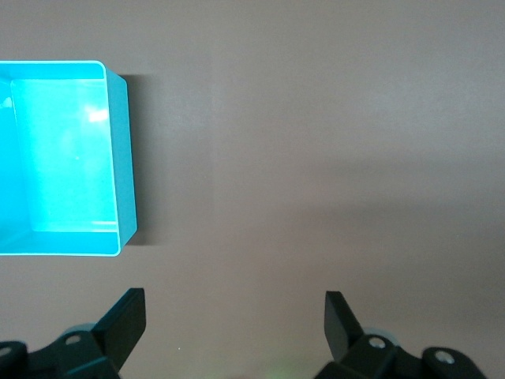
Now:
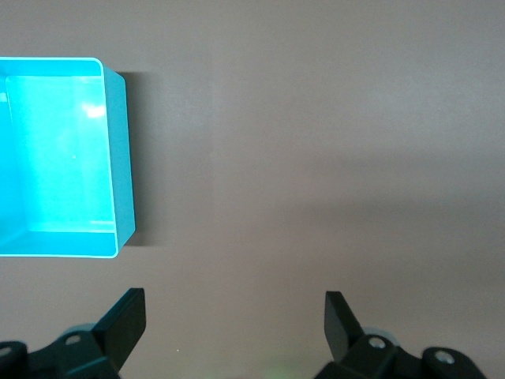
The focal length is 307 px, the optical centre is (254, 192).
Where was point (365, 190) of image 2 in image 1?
[363, 189]
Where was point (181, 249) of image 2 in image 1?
[182, 249]
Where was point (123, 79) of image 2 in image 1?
[125, 81]
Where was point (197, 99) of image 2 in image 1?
[197, 101]
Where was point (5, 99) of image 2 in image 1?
[10, 104]
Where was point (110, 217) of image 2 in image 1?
[113, 217]
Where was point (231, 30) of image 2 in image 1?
[230, 33]
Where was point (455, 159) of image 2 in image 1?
[451, 158]
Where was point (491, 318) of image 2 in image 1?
[490, 315]
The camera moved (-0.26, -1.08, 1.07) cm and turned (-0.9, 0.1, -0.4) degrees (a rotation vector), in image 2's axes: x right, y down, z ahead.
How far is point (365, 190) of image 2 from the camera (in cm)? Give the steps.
In image 1: (363, 189)
Lens distortion: small
Corrected for the turn = (363, 189) rotated by (0.9, -0.1, 0.4) degrees = (362, 185)
Disparity in y = 185 − 190 = -5 px, too small to triangulate
Estimated depth ≈ 59.8 cm
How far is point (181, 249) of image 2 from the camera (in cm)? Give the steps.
In image 1: (182, 249)
Lens distortion: small
Corrected for the turn = (182, 249) rotated by (0.9, -0.1, 0.4) degrees = (181, 244)
Disparity in y = 244 − 249 = -5 px, too small to triangulate
Estimated depth ≈ 62.9 cm
